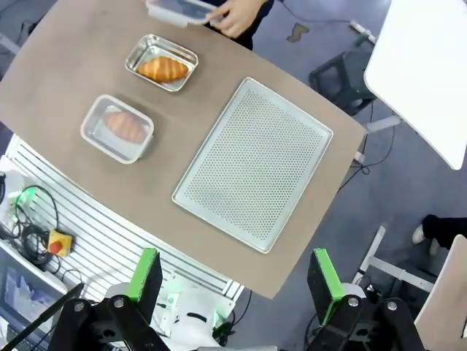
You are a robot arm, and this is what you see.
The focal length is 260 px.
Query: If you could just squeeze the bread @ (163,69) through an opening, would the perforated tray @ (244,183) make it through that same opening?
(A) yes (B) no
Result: (B)
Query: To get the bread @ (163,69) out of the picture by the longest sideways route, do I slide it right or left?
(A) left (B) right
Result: (B)
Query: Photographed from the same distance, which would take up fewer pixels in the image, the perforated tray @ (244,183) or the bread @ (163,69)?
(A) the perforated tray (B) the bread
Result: (B)
